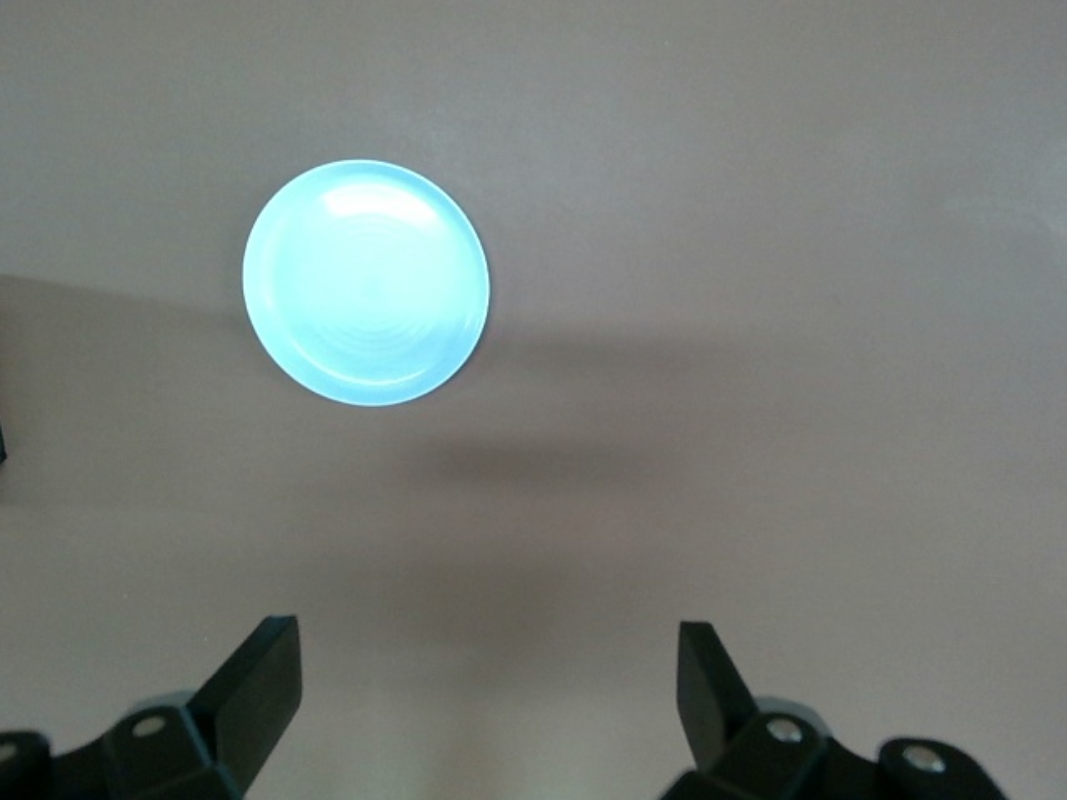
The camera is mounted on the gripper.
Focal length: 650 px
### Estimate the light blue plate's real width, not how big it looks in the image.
The span of the light blue plate from edge to edge is 187 mm.

